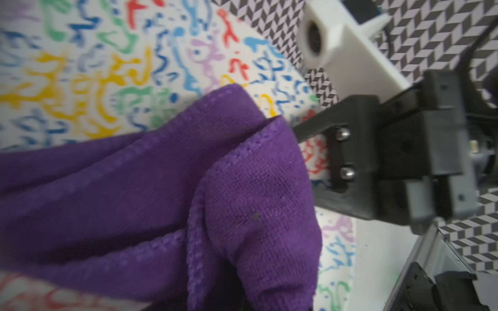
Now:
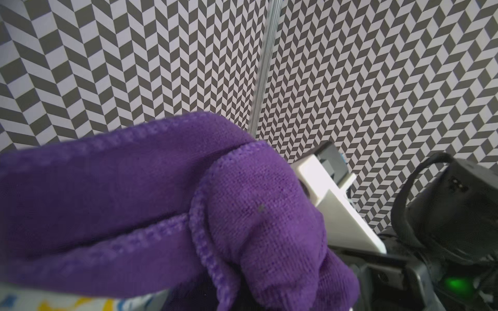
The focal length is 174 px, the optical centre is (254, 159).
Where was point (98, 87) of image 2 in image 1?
out of view
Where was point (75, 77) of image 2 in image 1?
out of view
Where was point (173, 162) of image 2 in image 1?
moved
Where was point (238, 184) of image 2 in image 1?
moved
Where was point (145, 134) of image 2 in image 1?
moved
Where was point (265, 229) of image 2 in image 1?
moved
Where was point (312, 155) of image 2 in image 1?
moved
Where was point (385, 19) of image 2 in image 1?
out of view
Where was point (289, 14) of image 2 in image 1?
out of view
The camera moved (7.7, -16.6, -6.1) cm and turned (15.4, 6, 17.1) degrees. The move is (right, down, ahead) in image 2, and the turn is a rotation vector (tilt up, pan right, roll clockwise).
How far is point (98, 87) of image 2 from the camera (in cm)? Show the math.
Same point in image 1: out of view, so can't triangulate
Estimated depth: about 34.2 cm
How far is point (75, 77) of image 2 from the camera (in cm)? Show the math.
Same point in image 1: out of view, so can't triangulate
Estimated depth: about 31.1 cm
